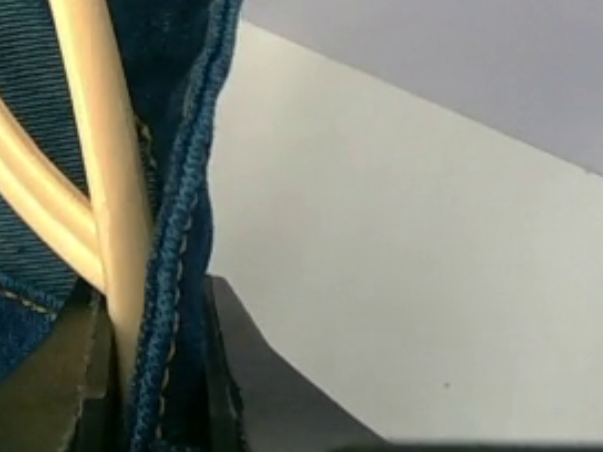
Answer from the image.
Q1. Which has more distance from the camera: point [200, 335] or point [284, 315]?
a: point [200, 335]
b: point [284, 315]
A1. b

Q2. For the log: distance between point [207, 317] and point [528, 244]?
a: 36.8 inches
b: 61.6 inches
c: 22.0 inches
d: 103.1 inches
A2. c

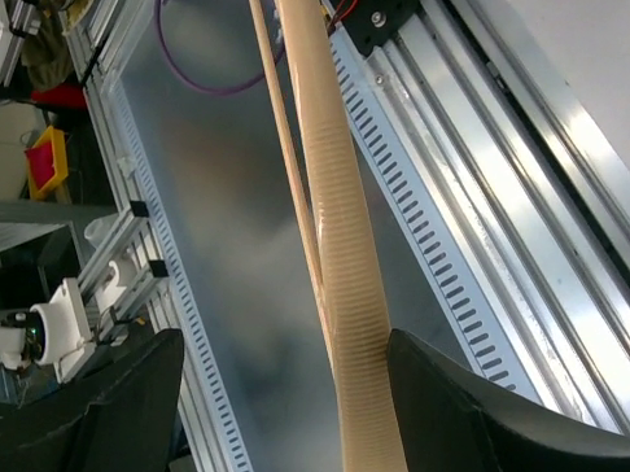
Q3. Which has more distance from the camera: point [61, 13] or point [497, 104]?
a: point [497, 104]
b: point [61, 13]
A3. b

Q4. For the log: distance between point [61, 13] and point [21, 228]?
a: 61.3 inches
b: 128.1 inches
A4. a

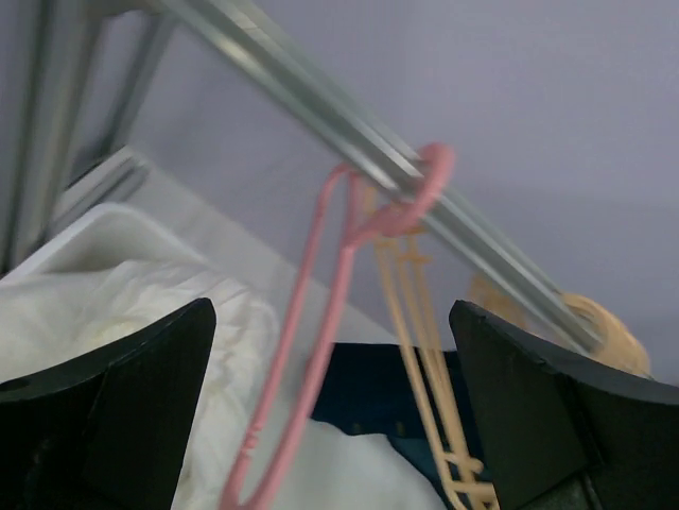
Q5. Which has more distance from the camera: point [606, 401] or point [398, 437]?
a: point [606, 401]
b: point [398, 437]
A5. b

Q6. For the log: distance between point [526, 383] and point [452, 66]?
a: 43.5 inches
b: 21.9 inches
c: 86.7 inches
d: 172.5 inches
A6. b

